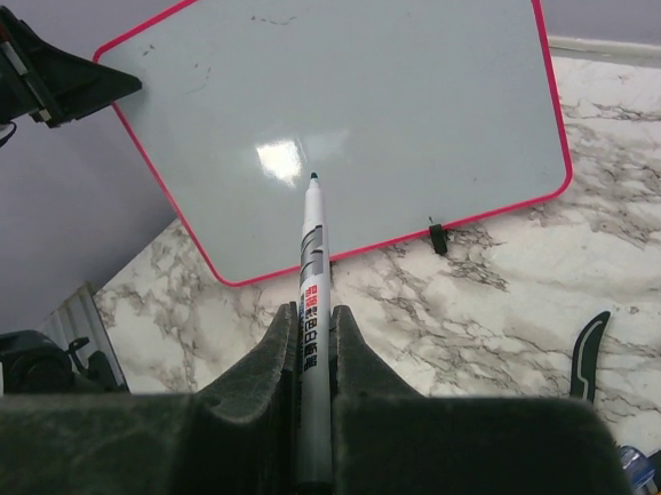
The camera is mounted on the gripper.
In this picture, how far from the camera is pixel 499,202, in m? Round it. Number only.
0.45

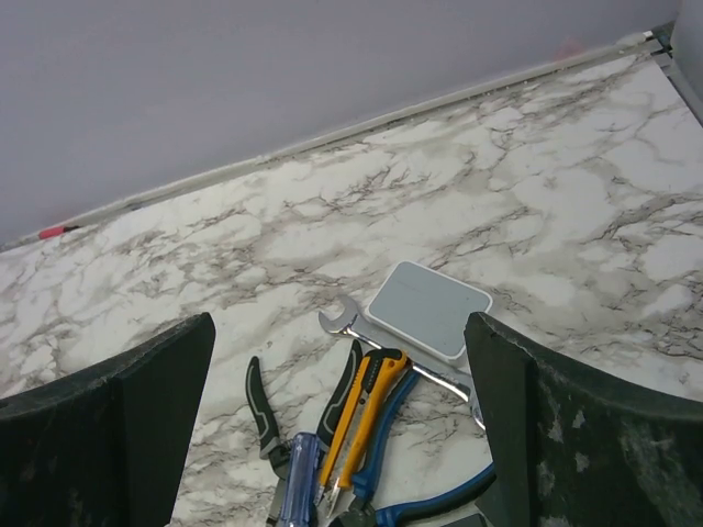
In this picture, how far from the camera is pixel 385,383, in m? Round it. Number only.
0.37

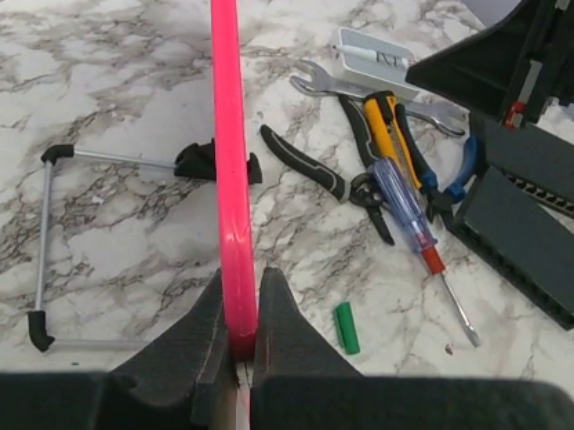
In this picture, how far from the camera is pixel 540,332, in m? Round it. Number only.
0.53

